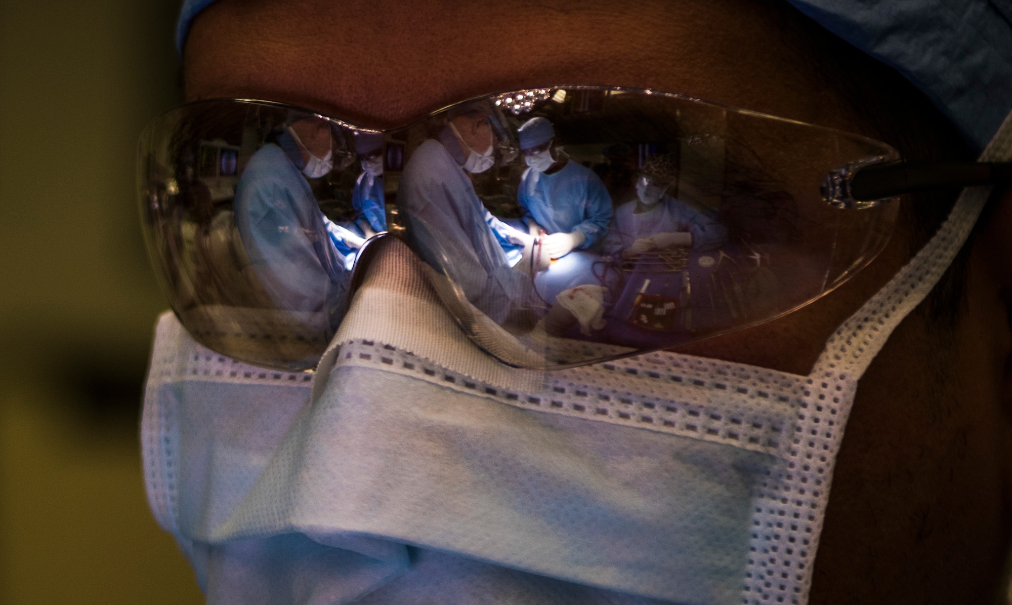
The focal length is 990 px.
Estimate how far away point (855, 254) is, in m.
0.177
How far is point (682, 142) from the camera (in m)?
0.172
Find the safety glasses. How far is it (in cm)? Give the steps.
Location: (514, 219)
Opposite edges: (143, 226), (987, 177)
Span in the image = sqrt((987 - 143)**2 + (226 - 177)**2) = 845 px
True span ~ 15.5 cm
Depth = focal length * true span / span in the image = 990 * 15.5 / 845 = 18.2 cm
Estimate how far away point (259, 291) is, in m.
0.211
